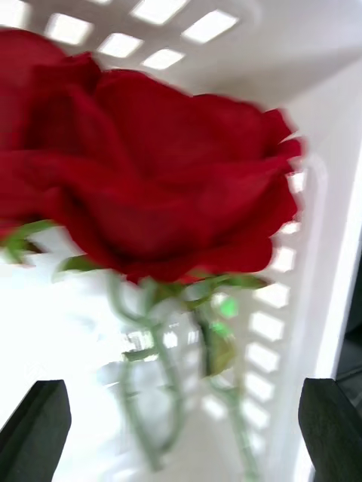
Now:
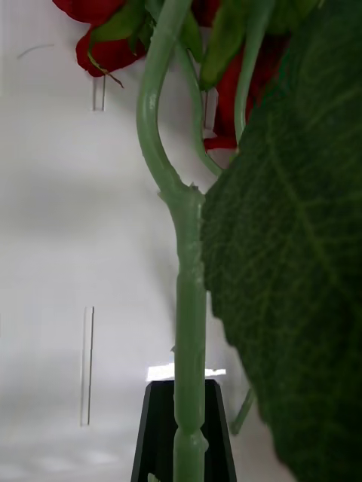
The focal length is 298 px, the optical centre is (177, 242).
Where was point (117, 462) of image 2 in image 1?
out of view
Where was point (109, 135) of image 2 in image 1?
[39, 276]
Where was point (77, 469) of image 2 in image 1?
out of view
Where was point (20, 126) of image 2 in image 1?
out of view
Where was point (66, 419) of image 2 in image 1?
out of view
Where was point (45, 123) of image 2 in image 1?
out of view
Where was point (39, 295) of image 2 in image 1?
out of view
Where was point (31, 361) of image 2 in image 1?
out of view
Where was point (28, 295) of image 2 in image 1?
out of view
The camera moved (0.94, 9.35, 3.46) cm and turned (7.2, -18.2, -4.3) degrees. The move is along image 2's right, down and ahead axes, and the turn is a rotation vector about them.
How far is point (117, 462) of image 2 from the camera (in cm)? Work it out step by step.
Match in image 1: out of view, so can't triangulate
Depth by eye: about 17.5 cm
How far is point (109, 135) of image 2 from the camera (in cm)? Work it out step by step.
Match in image 1: (39, 276)
Lens distortion: small
Without the rotation = (39, 276) rotated by (-7.2, 18.2, 4.3) degrees = (137, 304)
Parallax in y = 304 - 135 = 169 px
Pixels from centre = 304 - 242 = 62 px
Depth = (focal length * move down - pixels from centre * move ahead) / parallax = (298 * 9.35 - 62 * 3.46) / 169 = (2786.3 - 214.52) / 169 = 2571.78 / 169 = 15.2 cm
